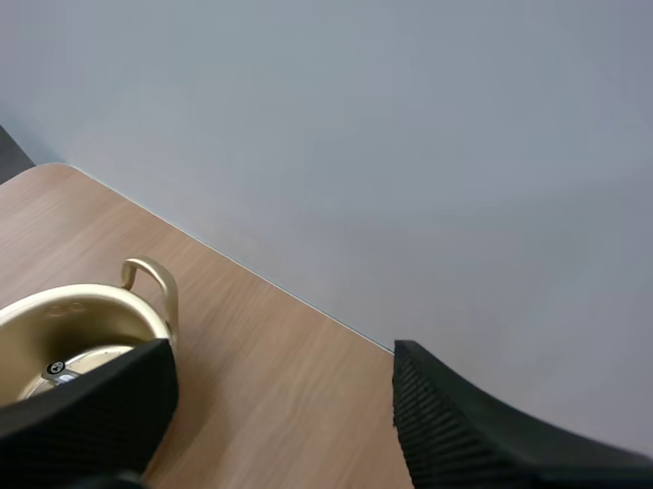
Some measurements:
Pick the nearer of point <443, 403> and point <33, 261>.
Point <443, 403>
Does point <370, 265> sit beyond the 500mm mark from the camera?
No
point <280, 264> or point <571, 180> nearer to camera
Point <571, 180>
